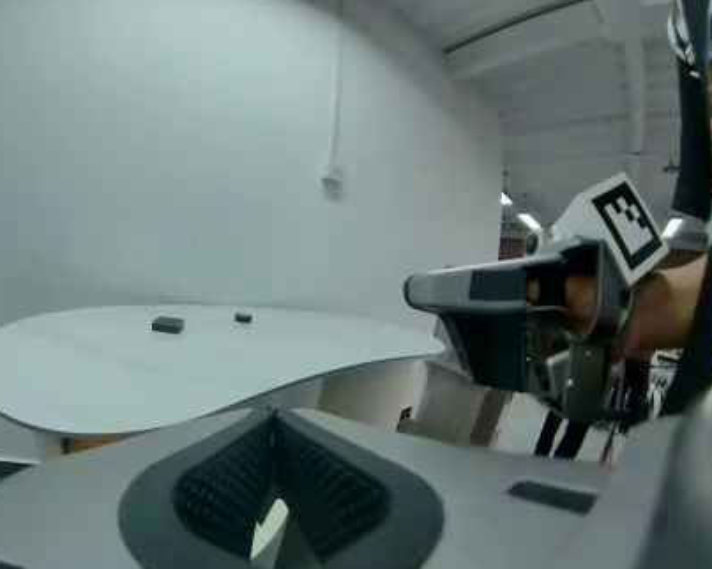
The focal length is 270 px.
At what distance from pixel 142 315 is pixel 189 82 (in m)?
0.857

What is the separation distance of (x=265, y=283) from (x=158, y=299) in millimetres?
418

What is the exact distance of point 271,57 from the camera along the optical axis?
0.887 meters

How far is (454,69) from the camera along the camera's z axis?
1790 mm

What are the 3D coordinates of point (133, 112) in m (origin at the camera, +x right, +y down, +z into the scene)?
(-0.701, -0.599, 0.583)

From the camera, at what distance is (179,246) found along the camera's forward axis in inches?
30.08

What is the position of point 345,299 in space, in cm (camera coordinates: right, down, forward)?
(-4.9, 7.3, 130.3)

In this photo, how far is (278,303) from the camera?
41.61 inches

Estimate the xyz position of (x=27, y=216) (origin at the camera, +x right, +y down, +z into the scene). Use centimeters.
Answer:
(-98.6, -21.8, 40.3)

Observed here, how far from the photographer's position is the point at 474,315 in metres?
0.200

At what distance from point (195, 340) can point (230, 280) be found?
43.7 cm

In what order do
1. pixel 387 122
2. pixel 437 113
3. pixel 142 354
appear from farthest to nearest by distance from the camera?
pixel 437 113, pixel 387 122, pixel 142 354

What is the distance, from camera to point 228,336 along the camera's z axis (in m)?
0.587

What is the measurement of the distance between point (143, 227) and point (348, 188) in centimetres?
90.4

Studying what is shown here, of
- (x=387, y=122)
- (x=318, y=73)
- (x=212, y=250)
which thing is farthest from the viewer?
(x=387, y=122)

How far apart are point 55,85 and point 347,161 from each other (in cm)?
123.3

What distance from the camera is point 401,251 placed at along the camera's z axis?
1549 mm

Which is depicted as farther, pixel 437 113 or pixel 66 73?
pixel 437 113

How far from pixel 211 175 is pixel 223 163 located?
0.069 meters

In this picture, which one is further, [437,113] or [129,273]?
[437,113]

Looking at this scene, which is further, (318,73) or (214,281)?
(318,73)

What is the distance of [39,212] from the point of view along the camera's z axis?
432 millimetres

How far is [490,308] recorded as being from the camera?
0.180 metres
